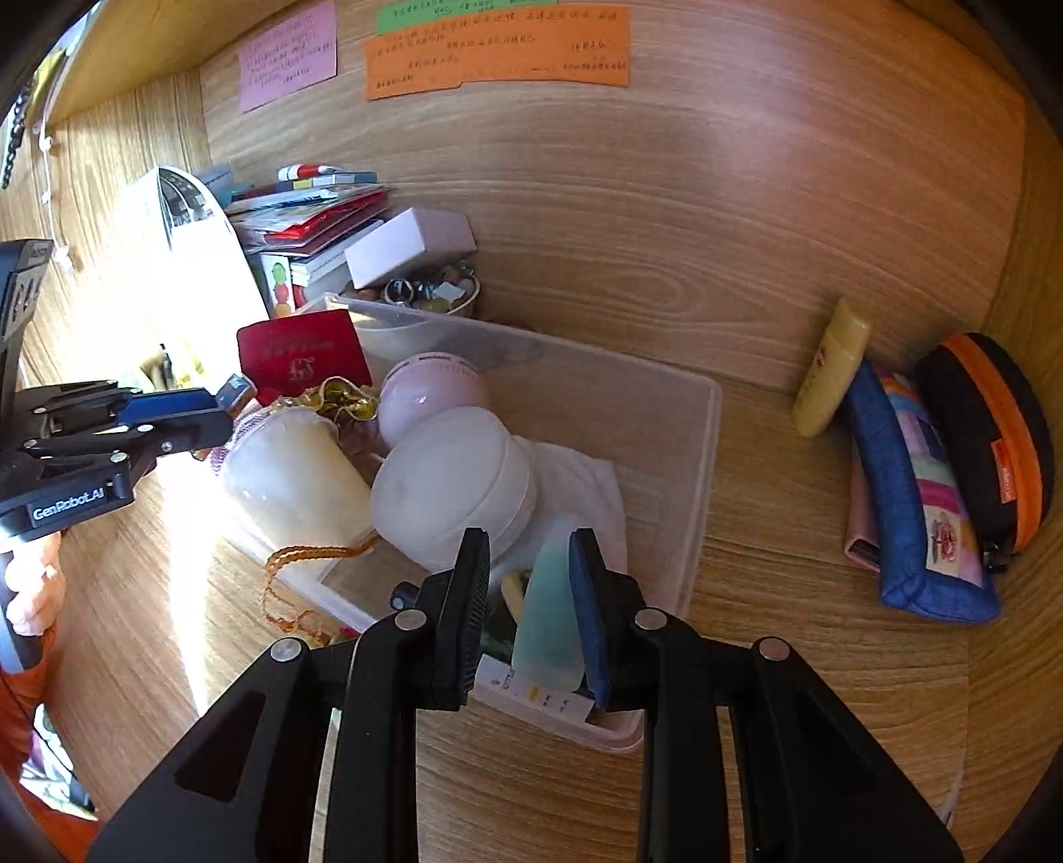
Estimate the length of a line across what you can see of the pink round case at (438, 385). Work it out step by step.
Real span ≈ 5.5 cm
Endpoints: (377, 412), (476, 370)
Span in the image = √((476 - 377)² + (412 - 370)²) = 108 px
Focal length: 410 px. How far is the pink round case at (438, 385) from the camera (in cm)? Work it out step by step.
Depth = focal length × real span / span in the image = 410 × 5.5 / 108 = 20.9 cm
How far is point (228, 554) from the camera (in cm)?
18.9
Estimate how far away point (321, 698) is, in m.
0.061
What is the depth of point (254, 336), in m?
0.196
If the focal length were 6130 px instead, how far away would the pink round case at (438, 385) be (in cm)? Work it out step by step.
Depth = focal length × real span / span in the image = 6130 × 5.5 / 108 = 312.2 cm
